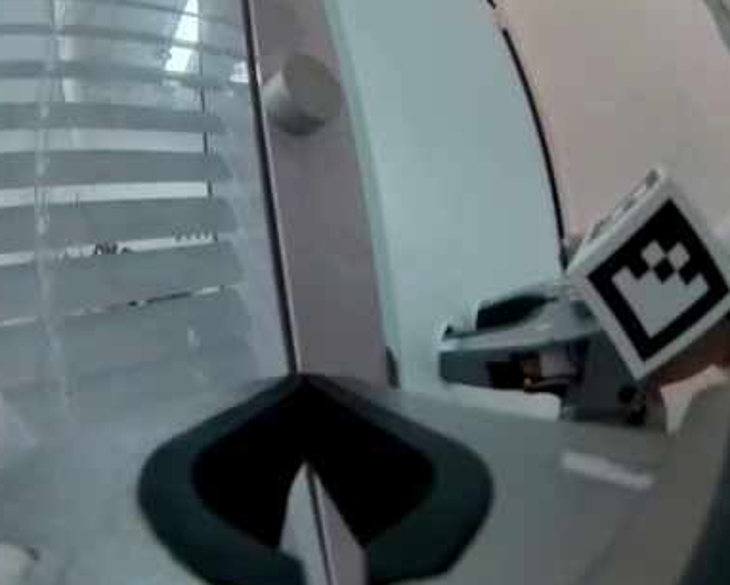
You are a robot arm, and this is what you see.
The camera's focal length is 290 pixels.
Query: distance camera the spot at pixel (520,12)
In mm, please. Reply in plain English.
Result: The estimated depth of the spot at pixel (520,12) from the camera is 649 mm.
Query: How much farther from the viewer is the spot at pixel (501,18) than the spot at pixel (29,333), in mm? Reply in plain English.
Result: Behind the spot at pixel (29,333), at a greater camera distance, sits the spot at pixel (501,18), by 556 mm.
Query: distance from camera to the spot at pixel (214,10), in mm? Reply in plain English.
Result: The z-distance from the camera to the spot at pixel (214,10) is 88 mm.
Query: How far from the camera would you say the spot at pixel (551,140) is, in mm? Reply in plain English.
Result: The z-distance from the camera to the spot at pixel (551,140) is 701 mm.
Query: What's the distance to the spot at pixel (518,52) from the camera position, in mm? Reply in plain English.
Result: From the viewpoint of this photo, the spot at pixel (518,52) is 652 mm away.
